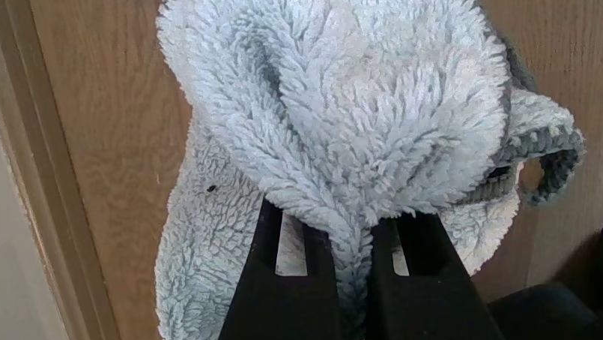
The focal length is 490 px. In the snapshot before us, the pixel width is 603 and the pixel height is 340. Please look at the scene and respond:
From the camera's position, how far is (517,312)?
1.563 ft

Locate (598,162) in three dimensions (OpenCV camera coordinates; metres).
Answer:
(0.300, -0.008, 0.492)

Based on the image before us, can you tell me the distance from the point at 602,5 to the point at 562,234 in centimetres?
23.9

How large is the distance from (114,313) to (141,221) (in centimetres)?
14.9

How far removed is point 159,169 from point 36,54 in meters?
0.154

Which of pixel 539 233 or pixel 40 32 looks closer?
pixel 40 32

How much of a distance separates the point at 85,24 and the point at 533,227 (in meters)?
0.491

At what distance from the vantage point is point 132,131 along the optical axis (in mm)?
475

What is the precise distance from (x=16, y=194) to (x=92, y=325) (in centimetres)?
19.9

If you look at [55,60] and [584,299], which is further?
[584,299]

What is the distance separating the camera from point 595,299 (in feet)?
1.754

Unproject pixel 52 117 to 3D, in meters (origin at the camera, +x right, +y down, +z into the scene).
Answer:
(-0.235, -0.050, 0.454)

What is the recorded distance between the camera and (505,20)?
17.11 inches

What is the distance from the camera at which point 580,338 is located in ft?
1.229

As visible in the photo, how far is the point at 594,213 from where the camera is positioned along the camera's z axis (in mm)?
518

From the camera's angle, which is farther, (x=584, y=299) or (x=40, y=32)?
(x=584, y=299)

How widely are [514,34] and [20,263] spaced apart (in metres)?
0.503

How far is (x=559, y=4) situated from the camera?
0.427m

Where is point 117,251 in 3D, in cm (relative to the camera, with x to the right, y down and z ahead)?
(-20.7, 9.2, 55.0)

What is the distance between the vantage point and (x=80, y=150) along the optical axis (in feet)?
1.586

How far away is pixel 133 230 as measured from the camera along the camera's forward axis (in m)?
0.536
